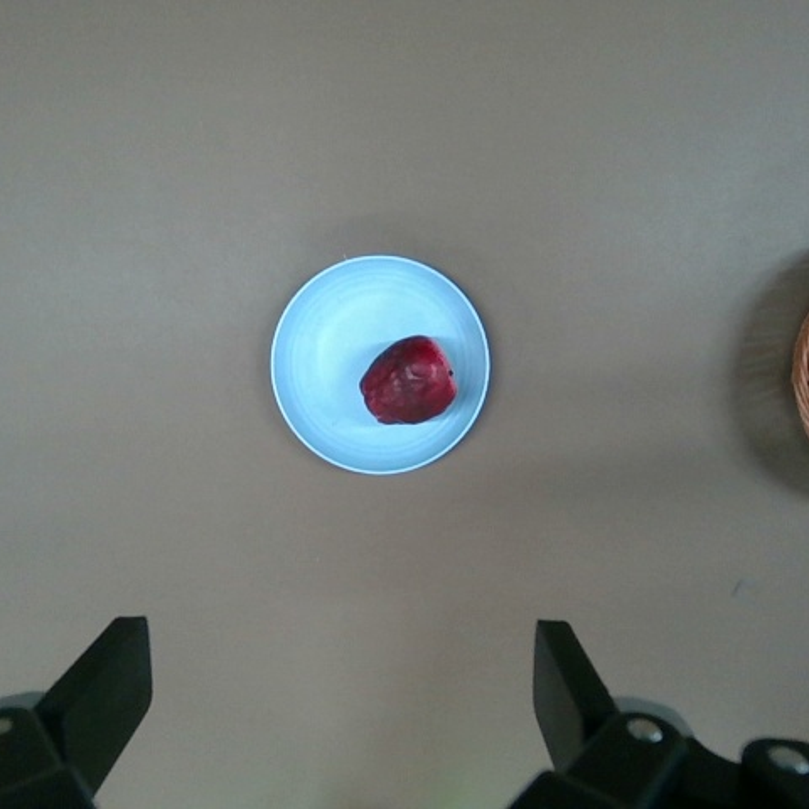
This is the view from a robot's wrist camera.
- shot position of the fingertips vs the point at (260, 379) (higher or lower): lower
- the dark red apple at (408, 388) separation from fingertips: 408 mm
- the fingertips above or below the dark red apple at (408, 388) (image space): below
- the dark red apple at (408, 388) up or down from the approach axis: up
